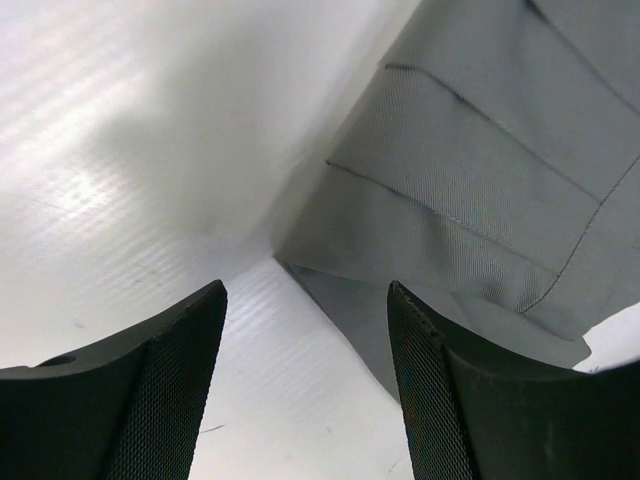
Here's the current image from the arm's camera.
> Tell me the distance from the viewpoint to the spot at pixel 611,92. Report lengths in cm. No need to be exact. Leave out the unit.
18
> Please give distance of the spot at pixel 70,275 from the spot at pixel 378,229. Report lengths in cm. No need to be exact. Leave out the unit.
14
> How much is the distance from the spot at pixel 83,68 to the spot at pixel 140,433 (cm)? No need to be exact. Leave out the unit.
13
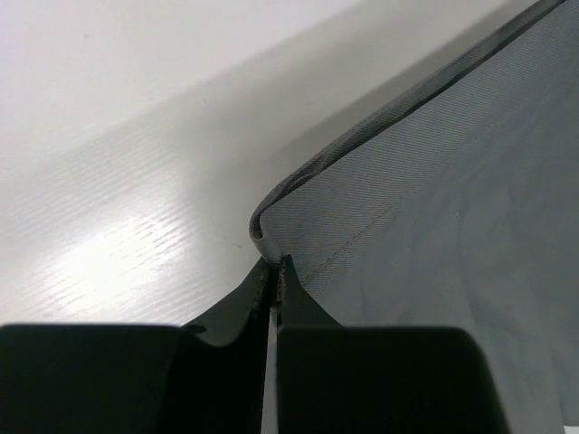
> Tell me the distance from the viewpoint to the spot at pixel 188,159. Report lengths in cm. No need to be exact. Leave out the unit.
26
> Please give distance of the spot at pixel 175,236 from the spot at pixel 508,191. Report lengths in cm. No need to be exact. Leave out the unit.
30
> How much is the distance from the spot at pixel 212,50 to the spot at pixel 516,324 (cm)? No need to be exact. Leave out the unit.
35
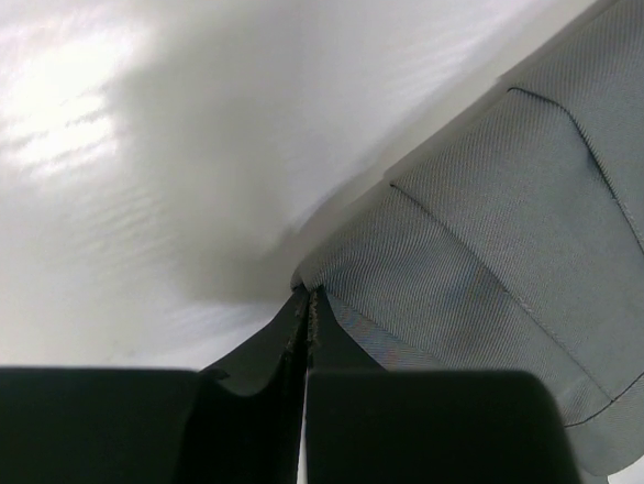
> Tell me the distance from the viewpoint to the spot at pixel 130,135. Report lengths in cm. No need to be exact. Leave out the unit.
12
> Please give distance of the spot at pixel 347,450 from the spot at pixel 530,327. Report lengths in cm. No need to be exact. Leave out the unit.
16
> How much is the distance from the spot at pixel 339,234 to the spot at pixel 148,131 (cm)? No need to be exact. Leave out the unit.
7
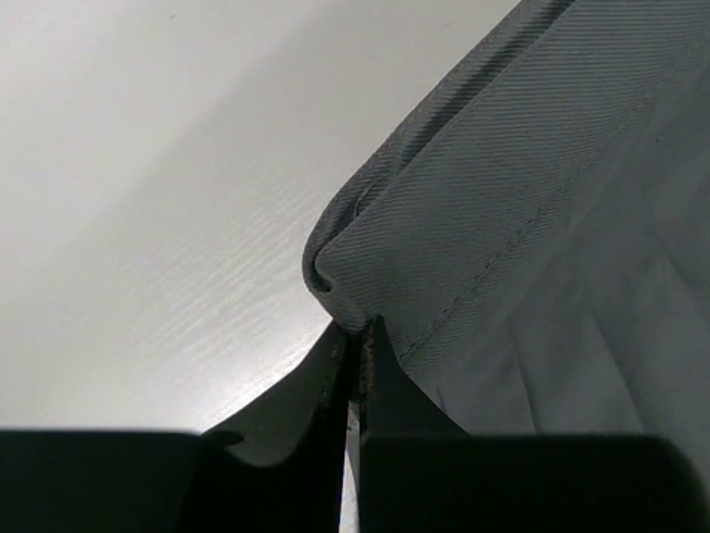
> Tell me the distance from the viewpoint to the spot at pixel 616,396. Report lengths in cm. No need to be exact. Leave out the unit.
29
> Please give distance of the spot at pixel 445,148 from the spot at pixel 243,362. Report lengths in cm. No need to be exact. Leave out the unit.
23
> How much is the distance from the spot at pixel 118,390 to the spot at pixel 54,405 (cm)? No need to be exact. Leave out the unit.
4
